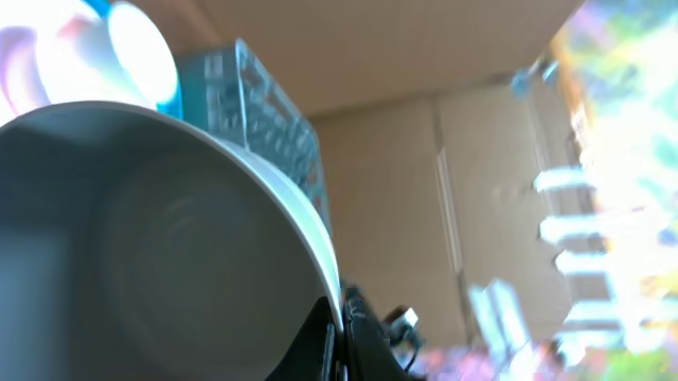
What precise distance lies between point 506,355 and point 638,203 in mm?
559

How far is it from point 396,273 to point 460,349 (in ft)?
0.91

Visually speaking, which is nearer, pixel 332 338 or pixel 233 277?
pixel 332 338

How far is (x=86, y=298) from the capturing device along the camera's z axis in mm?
129

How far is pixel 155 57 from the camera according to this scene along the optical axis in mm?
294

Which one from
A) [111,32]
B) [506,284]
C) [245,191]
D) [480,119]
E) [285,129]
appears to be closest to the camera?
[245,191]

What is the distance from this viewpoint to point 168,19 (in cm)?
50.9

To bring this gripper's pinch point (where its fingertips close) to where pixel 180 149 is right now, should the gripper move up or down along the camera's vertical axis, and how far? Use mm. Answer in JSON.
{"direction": "up", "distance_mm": 48}

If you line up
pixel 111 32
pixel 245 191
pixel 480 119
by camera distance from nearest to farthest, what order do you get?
pixel 245 191 → pixel 111 32 → pixel 480 119

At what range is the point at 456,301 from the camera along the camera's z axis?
1.00m

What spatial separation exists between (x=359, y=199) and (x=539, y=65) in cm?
69.2

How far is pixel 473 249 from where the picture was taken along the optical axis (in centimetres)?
101.7

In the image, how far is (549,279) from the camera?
3.161 feet

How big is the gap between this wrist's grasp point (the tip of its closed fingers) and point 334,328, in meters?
0.02

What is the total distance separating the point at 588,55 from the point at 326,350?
1.29m

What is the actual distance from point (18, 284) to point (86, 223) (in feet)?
0.09

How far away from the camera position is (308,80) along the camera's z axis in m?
0.90

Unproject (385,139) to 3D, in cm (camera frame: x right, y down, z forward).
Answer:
(14.8, -17.1, 112.4)

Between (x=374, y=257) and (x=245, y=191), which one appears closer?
(x=245, y=191)

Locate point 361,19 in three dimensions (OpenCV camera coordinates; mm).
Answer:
(45, -352, 700)

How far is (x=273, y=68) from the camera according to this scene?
0.83m

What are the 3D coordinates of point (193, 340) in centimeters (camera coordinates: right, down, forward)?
(-5.9, 6.0, 13.8)

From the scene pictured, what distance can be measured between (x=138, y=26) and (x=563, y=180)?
108.6 centimetres

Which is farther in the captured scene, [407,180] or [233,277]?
[407,180]

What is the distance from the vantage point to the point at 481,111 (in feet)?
3.51

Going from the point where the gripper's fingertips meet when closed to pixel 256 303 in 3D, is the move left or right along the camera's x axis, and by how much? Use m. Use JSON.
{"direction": "left", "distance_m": 0.031}

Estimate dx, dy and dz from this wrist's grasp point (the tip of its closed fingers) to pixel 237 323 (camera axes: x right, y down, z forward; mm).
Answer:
(-39, 18, 40)
